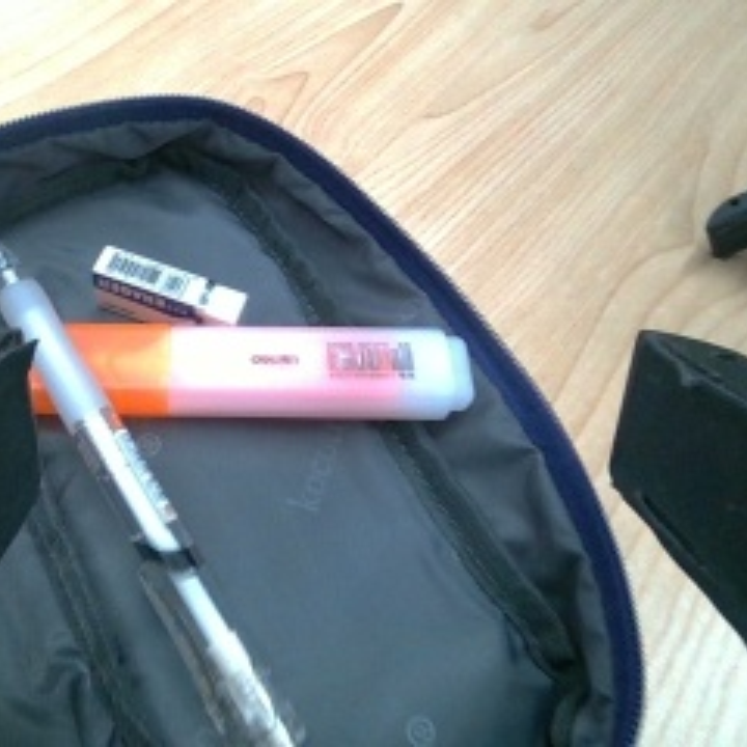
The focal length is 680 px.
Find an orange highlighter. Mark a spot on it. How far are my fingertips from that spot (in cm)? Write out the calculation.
Where the fingertips would meet: pixel (343, 385), depth ≈ 11.2 cm
Orange highlighter: pixel (278, 371), depth ≈ 17.6 cm
Forward = object depth - fingertip depth = 17.6 - 11.2 = 6.4 cm
Right of the fingertips ≈ -1.1 cm
Down from the fingertips ≈ -0.2 cm
Total distance = √(forward² + right² + down²) = √(6.4² + (-1.1)² + (-0.2)²) = 6.5 cm
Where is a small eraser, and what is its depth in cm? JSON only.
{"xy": [172, 287], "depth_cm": 18.6}
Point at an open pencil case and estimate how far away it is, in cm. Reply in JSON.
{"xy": [493, 608], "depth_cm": 16.8}
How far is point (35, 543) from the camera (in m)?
0.16
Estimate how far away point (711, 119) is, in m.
0.29
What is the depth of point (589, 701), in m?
0.14
